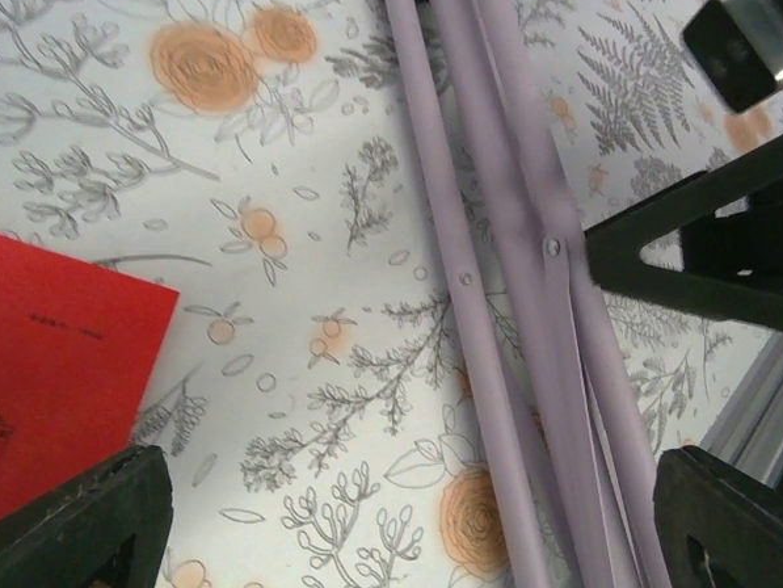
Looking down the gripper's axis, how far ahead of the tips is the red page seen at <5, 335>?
5.9 centimeters
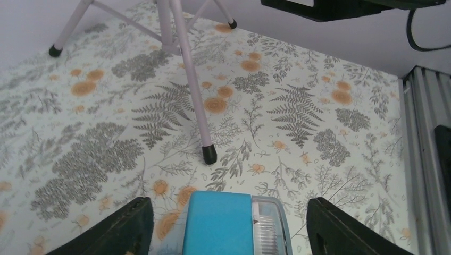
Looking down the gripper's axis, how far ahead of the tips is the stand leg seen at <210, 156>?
19.7 centimeters
